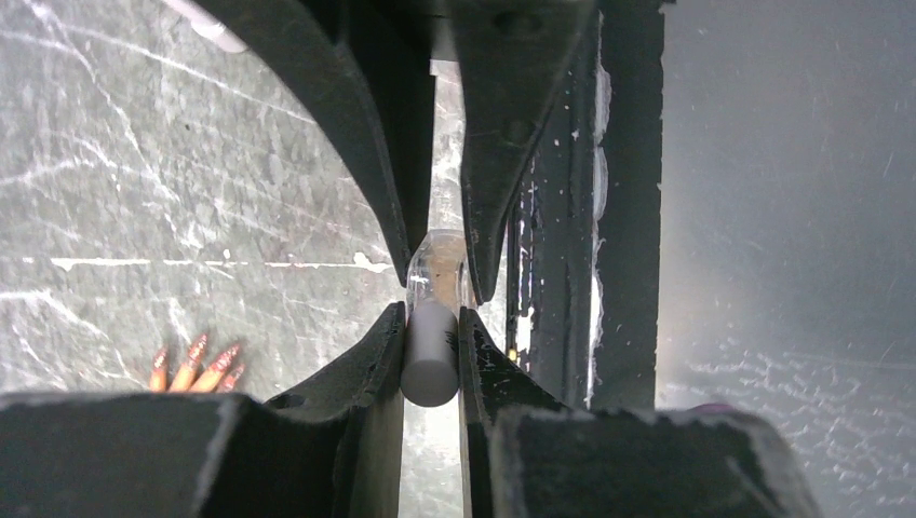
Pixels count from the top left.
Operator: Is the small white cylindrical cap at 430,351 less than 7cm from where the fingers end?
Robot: yes
